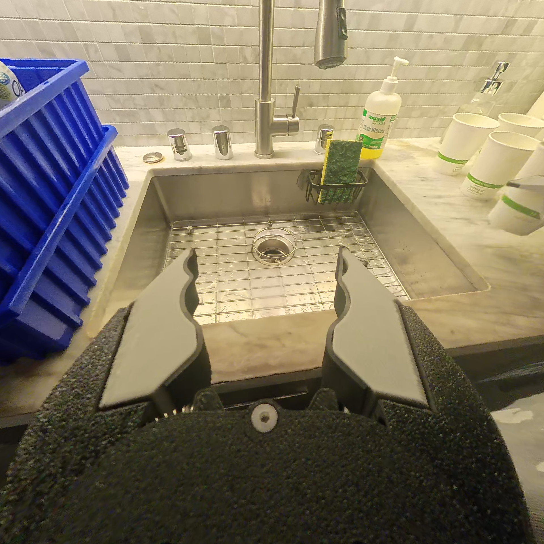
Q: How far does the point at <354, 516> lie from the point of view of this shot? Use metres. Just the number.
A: 0.039
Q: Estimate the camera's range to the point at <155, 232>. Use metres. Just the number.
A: 0.550
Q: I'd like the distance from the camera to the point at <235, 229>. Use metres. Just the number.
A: 0.669
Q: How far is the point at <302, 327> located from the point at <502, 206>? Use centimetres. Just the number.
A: 37.0
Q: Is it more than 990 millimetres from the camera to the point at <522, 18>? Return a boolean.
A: False
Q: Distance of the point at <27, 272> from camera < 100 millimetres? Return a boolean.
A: False
